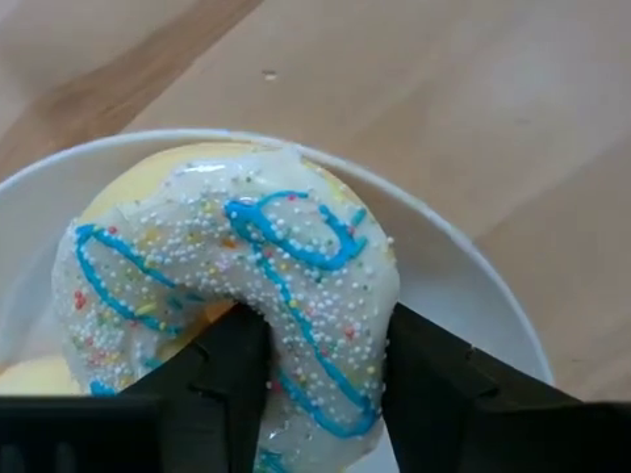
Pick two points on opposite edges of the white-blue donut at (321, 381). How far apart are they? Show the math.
Physical size ≈ 7.1 cm
Edge pixels: (51, 281), (388, 321)
Size in the image = √((388 − 51)² + (321 − 281)²) = 339 px
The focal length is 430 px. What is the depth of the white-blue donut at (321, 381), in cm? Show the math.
Distance = focal length × physical size ÷ size in the image = 430 × 7.1 ÷ 339 = 9.0 cm
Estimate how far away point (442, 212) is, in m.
0.120
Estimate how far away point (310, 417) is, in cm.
8.6
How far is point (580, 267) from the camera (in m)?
0.120
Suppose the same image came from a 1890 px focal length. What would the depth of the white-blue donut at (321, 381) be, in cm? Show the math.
Distance = focal length × physical size ÷ size in the image = 1890 × 7.1 ÷ 339 = 39.6 cm
